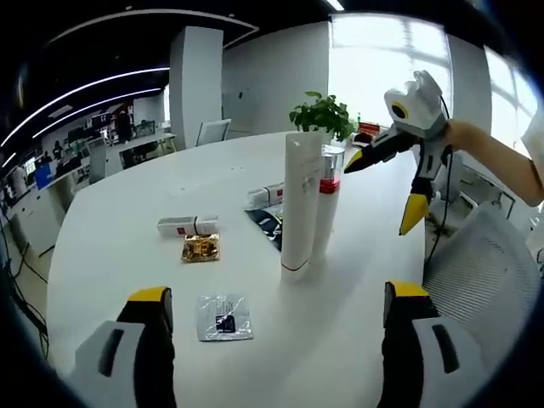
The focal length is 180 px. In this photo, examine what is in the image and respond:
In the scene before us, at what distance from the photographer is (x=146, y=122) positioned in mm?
2568

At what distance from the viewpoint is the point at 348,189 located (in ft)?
1.610

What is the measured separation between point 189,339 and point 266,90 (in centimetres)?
313.7

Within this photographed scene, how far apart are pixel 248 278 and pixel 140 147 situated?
313.8cm

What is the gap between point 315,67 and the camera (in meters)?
1.967

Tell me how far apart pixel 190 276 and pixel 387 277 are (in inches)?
11.62

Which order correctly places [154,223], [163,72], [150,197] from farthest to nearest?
1. [163,72]
2. [150,197]
3. [154,223]

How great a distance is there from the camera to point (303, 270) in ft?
0.750

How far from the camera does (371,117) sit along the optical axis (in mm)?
1888

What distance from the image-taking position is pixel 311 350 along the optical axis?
0.467 feet

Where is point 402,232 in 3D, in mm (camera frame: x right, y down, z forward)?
(137, 31, 158)

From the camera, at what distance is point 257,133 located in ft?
9.834

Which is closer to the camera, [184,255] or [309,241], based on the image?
[309,241]

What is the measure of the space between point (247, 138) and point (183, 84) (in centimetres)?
185.4

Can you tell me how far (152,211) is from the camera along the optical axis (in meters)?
0.369

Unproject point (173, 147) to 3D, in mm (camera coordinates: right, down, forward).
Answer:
(-1424, -783, 2127)

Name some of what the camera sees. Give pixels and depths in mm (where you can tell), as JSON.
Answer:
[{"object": "white tube", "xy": [300, 204], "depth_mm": 164}, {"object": "round white table", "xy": [119, 255]}]

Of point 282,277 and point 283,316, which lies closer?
point 283,316
